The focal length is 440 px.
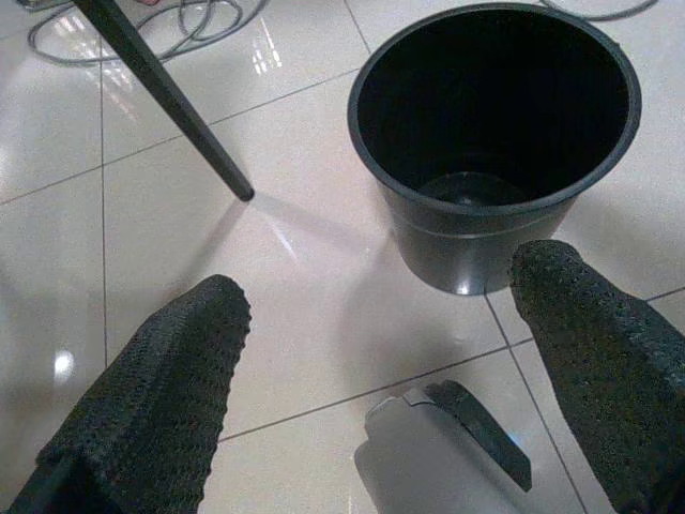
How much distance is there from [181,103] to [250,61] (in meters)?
0.400

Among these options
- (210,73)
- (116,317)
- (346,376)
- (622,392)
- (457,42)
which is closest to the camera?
(622,392)

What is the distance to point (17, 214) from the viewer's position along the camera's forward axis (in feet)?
2.738

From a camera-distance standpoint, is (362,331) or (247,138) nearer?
(362,331)

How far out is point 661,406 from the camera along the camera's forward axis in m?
0.057

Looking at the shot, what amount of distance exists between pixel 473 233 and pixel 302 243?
0.346 metres

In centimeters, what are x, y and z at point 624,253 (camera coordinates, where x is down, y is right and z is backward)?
(-0.8, 36.5, -56.9)

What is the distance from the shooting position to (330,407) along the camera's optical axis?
1.843 ft

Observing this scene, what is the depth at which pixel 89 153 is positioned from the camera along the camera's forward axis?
859 millimetres

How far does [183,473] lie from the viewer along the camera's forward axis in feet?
0.225

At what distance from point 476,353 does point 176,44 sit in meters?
0.880

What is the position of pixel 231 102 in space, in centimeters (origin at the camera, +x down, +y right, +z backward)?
(-30.2, -22.2, -83.6)

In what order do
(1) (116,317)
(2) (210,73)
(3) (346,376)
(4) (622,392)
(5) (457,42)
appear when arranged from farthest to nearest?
(2) (210,73)
(1) (116,317)
(3) (346,376)
(5) (457,42)
(4) (622,392)

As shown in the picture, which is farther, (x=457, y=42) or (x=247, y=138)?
(x=247, y=138)

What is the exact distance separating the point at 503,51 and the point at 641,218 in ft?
1.019

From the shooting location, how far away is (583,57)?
0.402 meters

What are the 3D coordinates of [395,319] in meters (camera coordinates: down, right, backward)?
(0.083, 0.066, -0.595)

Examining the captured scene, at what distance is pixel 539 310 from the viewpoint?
0.280ft

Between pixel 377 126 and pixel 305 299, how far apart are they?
0.278m

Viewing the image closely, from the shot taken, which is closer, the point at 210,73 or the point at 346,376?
the point at 346,376

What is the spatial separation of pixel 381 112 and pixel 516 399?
37.4 cm

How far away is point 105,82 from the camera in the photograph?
934 mm

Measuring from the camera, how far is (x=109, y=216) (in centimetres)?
78.6
